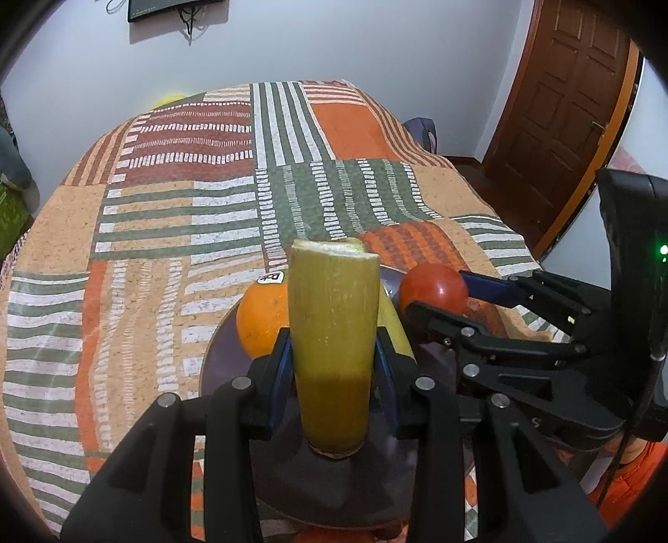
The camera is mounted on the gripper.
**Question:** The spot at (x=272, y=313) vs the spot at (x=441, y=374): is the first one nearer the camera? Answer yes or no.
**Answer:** yes

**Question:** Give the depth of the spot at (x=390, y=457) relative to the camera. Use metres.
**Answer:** 0.12 m

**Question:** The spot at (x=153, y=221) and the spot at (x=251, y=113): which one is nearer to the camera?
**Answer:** the spot at (x=153, y=221)

